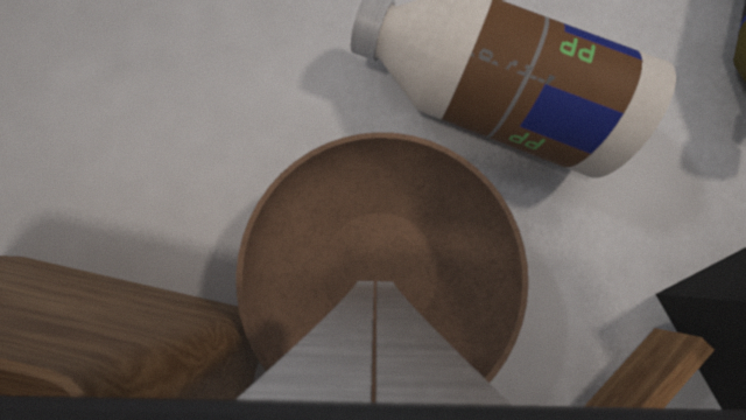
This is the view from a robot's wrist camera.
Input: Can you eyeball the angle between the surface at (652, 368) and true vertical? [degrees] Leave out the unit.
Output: 0
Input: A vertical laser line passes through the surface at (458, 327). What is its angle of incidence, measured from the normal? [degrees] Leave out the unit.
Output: 45
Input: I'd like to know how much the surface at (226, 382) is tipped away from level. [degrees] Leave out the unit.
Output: 90
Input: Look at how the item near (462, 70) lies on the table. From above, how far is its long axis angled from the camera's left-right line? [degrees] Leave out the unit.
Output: 22
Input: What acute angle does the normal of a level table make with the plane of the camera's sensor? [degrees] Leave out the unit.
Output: 80
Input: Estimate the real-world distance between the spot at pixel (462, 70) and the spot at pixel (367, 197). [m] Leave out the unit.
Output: 0.078
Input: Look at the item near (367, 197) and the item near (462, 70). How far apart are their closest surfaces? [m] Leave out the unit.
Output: 0.021
